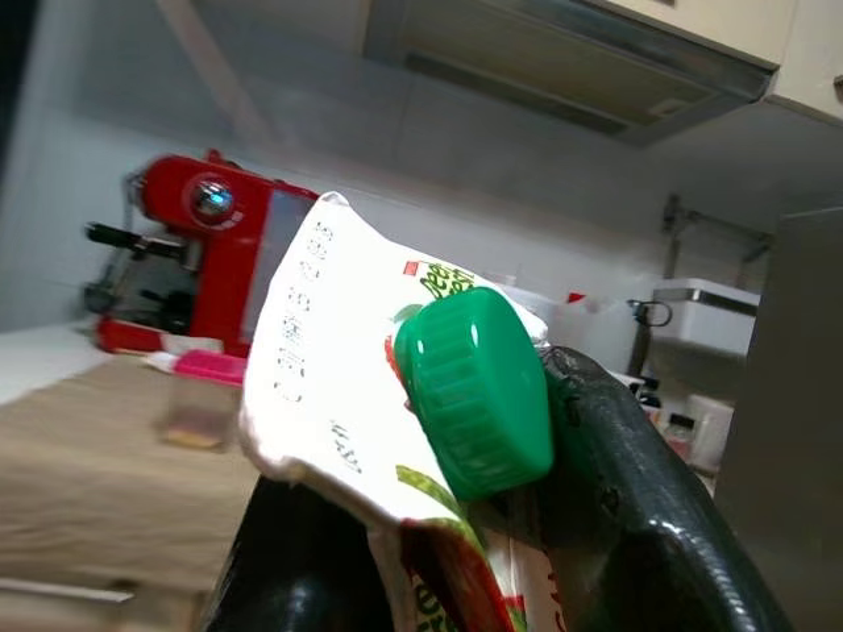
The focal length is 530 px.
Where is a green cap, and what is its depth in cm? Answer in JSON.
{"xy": [466, 358], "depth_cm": 6.7}
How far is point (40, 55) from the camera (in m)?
0.87
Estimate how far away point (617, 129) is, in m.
0.99
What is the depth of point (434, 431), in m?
0.07
